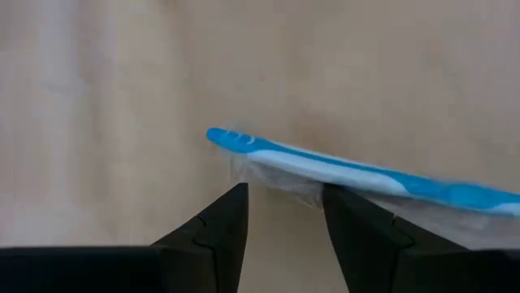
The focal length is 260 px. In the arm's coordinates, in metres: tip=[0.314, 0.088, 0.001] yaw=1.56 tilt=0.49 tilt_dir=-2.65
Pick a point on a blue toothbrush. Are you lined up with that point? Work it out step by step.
Blue toothbrush: pixel (349, 172)
Going straight down, the gripper lands at: (286, 191)
Gap right in the picture ≈ 0.025 m
Gap up in the picture ≈ 0.008 m
Picture right, in the arm's axes = (cos(yaw), sin(yaw)) = (cos(1.56), sin(1.56)) = (0.011, 1.000)
Picture up, in the arm's axes = (-sin(yaw), cos(yaw)) = (-1.000, 0.011)
Move = gap right × picture right + gap up × picture up = 0.025 × (0.011, 1.000) + 0.008 × (-1.000, 0.011) = (-0.008, 0.025) m
Goal = tip + move = (0.314, 0.088) + (-0.008, 0.025) = (0.306, 0.113) m
Distance to move = √((-0.008)² + 0.025²) = 0.026 m
Lined up (within 0.02 m)? 0.026 ≥ 0.02, so no
